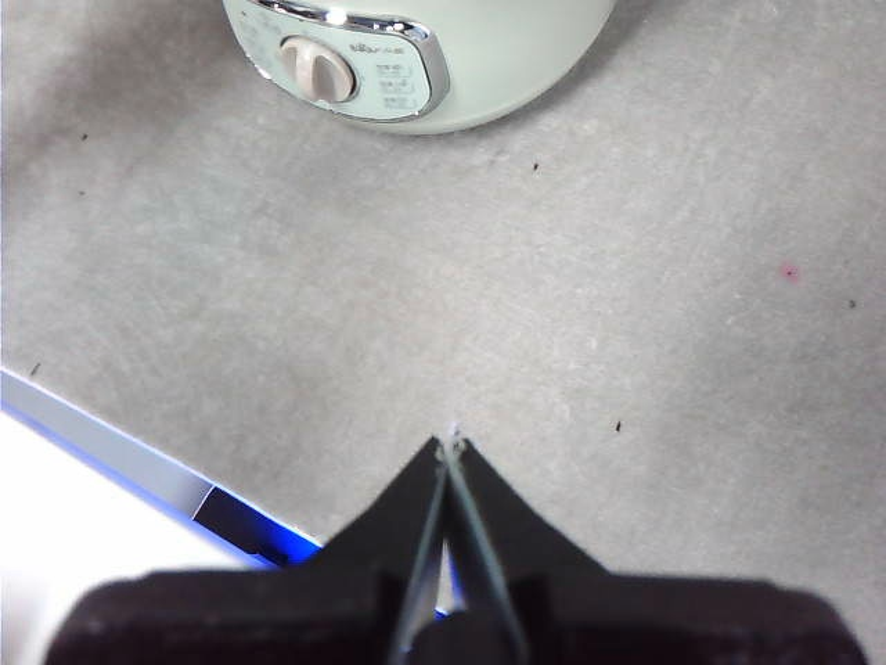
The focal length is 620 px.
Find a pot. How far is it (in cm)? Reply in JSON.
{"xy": [485, 57], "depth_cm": 31.9}
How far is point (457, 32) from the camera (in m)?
0.299
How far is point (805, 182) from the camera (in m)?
0.369
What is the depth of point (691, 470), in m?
0.335
